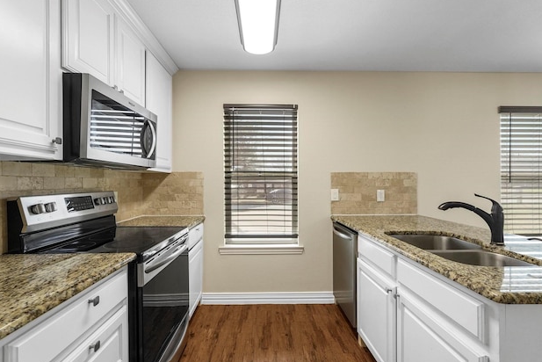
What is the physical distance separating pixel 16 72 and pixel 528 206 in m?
4.08

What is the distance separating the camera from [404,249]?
144cm

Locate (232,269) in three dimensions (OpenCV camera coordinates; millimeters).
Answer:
(-386, 881, 2882)

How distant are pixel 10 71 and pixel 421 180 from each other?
3132 mm

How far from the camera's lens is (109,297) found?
1171 mm

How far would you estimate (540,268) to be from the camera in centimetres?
111

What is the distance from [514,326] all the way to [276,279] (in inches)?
86.3

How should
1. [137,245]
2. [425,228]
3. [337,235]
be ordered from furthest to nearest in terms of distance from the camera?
[337,235] → [425,228] → [137,245]

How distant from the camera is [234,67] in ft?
9.19

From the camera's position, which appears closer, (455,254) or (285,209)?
(455,254)

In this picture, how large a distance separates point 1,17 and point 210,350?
85.1 inches

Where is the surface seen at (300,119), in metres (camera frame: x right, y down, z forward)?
(0.30, -0.62, 2.90)

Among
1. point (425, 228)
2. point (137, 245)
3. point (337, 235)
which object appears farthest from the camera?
point (337, 235)

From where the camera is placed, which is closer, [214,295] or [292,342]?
[292,342]

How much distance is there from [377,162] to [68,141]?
2.58m

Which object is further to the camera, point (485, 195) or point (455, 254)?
point (485, 195)

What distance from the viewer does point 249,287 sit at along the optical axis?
288cm

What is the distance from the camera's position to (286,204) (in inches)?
115

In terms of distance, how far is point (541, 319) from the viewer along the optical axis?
0.88 metres

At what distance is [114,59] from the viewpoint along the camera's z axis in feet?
5.64

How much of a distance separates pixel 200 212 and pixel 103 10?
1806 mm

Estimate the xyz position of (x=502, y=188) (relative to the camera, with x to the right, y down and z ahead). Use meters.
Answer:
(2.35, 0.08, 2.94)

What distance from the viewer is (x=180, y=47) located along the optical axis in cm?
240
